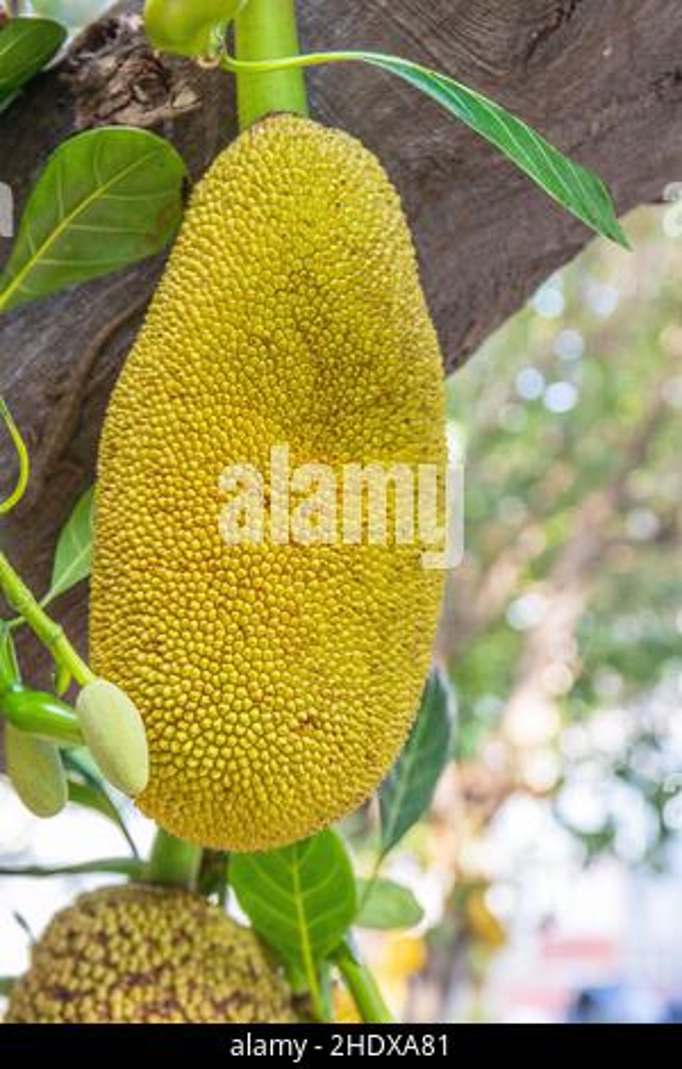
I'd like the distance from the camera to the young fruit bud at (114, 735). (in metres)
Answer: 1.043 m.
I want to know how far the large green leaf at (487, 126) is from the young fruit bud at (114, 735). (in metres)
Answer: 0.355 m.
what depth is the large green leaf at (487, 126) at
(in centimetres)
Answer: 113.3 cm.
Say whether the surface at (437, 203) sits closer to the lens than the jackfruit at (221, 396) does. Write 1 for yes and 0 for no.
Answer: 0
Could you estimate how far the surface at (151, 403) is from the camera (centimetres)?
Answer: 116.2 cm.
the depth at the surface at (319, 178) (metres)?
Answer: 1.175 m.
